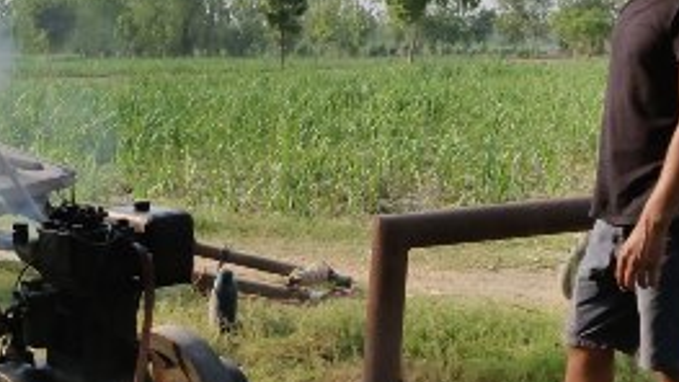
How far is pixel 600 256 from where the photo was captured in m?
3.71

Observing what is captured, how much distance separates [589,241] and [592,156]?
42.7 feet

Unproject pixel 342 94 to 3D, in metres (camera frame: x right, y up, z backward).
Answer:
(0.03, 1.87, -24.68)

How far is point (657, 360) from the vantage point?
3.52 m

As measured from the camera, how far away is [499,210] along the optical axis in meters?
4.57

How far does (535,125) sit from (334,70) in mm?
23393

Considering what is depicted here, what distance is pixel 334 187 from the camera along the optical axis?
13.9 metres

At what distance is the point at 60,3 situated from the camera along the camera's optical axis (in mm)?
68882

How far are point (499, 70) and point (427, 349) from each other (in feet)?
112

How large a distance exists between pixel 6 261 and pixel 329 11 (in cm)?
6408

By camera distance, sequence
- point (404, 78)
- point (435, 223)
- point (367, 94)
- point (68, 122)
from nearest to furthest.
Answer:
1. point (435, 223)
2. point (68, 122)
3. point (367, 94)
4. point (404, 78)

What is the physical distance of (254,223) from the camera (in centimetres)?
1194

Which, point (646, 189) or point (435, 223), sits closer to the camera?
point (646, 189)

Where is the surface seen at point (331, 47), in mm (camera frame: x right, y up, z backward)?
(-530, 8384, -74821)

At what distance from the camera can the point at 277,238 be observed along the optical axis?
11.2m

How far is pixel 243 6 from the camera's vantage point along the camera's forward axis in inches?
3002

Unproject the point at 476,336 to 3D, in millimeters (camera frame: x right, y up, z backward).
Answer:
(715, -773, -6737)

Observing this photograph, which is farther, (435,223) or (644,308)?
(435,223)

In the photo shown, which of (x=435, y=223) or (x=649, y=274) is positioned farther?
(x=435, y=223)

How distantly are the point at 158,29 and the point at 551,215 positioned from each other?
68.9 metres

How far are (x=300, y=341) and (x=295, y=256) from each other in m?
3.59

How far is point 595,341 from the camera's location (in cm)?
376

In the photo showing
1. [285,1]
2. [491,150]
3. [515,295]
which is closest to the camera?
[515,295]
